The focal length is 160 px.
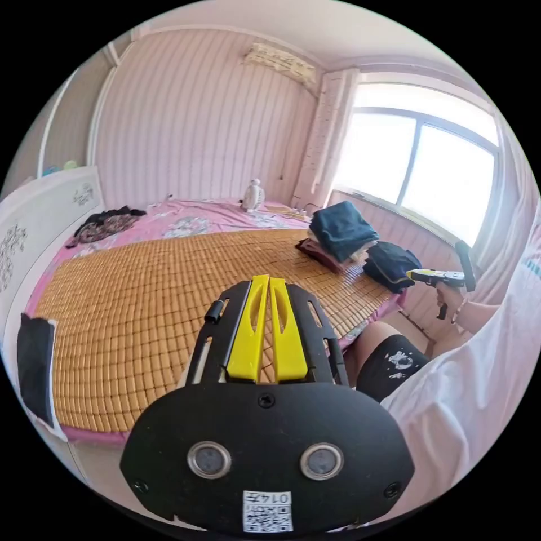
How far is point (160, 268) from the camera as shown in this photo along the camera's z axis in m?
0.509

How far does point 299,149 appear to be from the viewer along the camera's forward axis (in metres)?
1.750

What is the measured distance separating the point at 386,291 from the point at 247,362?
0.840 meters

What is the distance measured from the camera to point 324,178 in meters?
1.597

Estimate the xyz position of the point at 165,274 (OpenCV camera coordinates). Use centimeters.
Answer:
(-37.7, -0.4, 48.8)

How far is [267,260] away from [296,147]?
1.981 m

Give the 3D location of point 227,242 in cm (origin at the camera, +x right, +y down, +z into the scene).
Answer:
(-21.9, -16.5, 76.2)

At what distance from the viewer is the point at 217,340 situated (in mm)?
72

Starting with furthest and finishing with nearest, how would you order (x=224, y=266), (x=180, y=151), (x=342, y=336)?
(x=180, y=151) → (x=224, y=266) → (x=342, y=336)

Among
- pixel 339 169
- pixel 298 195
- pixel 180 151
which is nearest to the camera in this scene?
pixel 180 151

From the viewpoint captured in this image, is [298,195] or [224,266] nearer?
[224,266]

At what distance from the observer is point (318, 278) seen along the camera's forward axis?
643mm

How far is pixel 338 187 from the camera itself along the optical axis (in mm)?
1676

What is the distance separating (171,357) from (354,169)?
2277 mm

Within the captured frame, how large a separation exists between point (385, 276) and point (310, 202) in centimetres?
159.1

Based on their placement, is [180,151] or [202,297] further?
[180,151]

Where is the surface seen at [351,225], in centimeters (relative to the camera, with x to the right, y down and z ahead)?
(36.6, -23.0, 65.8)

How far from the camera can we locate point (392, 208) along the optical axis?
50.99 inches

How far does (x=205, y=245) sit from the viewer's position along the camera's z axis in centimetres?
70.5

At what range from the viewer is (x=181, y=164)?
1.259 metres

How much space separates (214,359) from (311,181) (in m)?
2.267

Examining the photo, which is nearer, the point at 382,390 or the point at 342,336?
the point at 382,390

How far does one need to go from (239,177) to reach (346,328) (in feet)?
6.331
